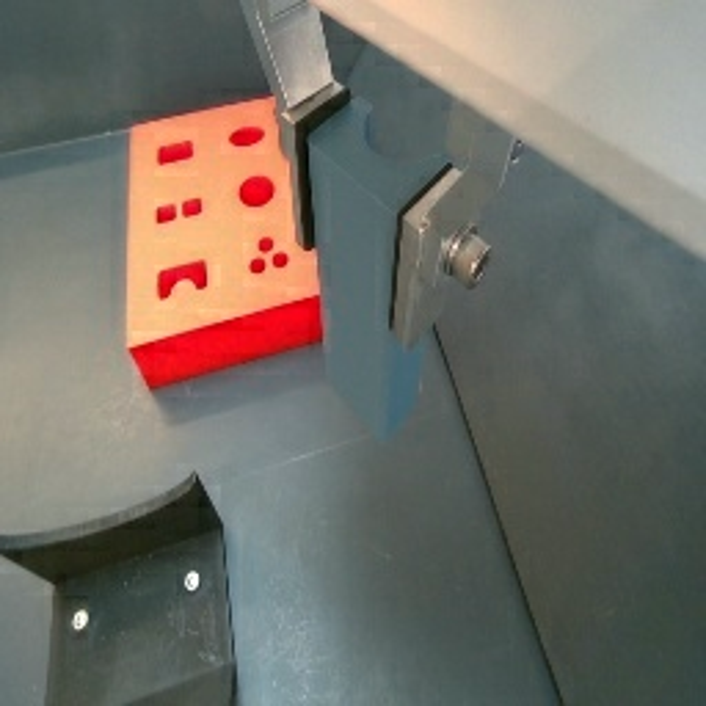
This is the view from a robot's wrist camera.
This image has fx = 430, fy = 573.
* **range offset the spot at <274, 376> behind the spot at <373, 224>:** 0.265 meters
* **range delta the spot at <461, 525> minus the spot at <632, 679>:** 0.080 meters
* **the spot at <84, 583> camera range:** 0.304 meters
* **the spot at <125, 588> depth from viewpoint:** 0.303 meters
